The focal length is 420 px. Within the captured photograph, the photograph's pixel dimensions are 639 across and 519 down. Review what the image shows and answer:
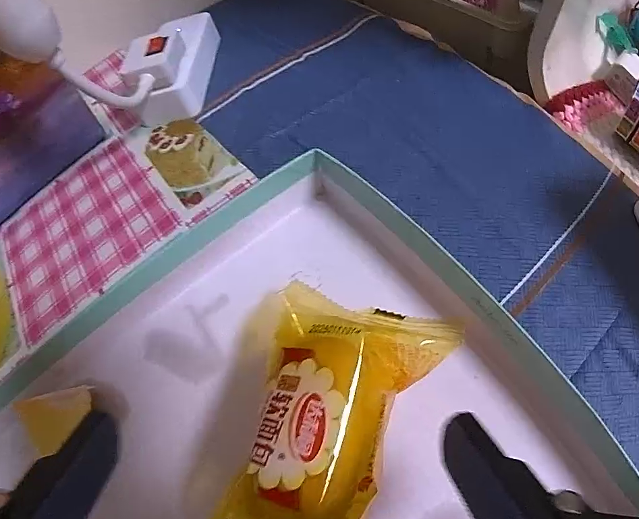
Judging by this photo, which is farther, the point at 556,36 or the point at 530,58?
the point at 530,58

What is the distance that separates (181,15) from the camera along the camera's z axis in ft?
1.197

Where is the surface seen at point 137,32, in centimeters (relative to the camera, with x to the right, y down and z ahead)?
(-17.5, -23.6, 34.5)

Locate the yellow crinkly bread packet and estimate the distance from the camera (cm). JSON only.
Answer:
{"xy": [312, 430], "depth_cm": 11.5}

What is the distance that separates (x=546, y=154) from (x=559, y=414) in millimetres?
154

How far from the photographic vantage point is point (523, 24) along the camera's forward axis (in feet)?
0.922

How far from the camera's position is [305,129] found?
0.251 meters

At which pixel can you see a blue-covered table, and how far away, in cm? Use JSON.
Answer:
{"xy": [404, 143], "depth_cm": 23.4}

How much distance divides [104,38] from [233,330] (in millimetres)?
336

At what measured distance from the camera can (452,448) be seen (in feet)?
0.317

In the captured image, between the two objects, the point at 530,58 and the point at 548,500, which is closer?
the point at 548,500

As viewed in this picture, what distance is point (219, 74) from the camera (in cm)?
30.0

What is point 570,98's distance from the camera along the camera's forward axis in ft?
0.798

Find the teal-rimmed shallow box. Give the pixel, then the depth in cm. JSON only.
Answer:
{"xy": [407, 229], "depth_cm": 17.4}

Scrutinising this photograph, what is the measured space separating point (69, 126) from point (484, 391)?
318 millimetres

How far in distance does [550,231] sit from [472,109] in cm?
9.7

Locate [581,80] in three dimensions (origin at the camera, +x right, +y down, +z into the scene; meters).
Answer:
(0.206, -0.141, 0.253)

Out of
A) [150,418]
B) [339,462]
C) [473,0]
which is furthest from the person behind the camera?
[473,0]

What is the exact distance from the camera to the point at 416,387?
164 millimetres

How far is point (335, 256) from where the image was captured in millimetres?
201
